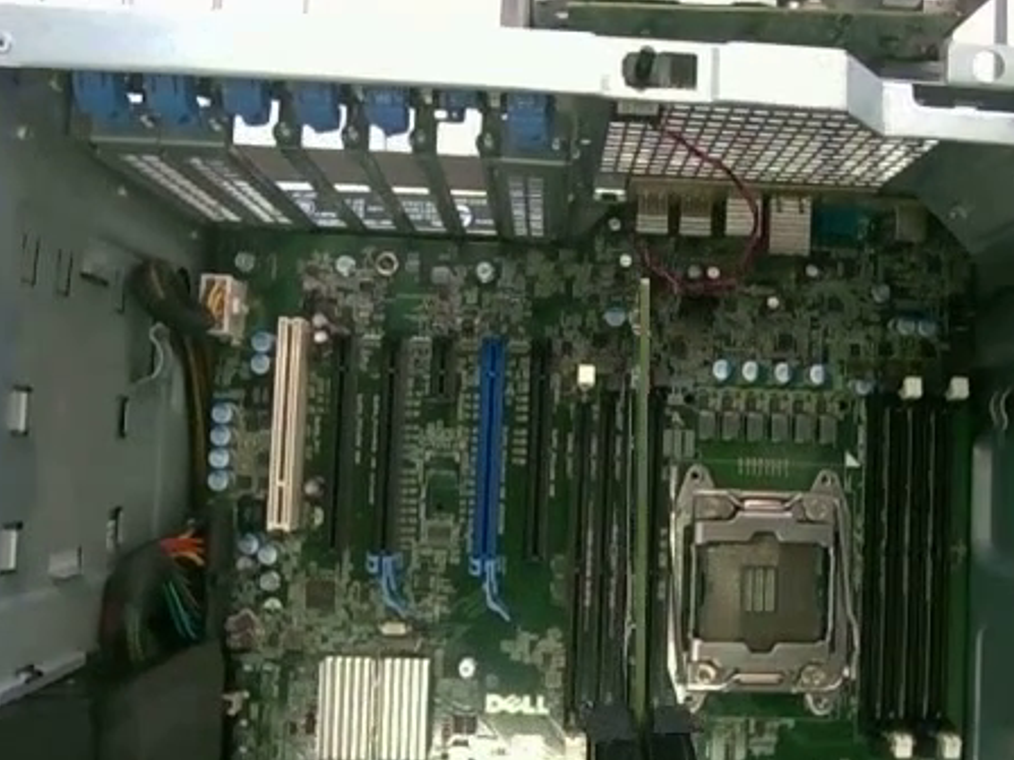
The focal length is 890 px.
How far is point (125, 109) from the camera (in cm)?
25.9
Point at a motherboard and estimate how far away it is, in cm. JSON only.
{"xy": [573, 394], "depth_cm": 37.7}
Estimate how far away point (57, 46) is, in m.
0.223
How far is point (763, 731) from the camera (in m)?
0.374
